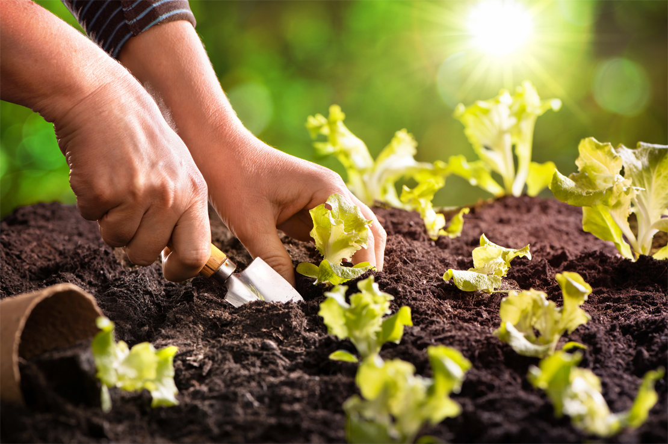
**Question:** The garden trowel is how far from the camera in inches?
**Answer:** 18.8

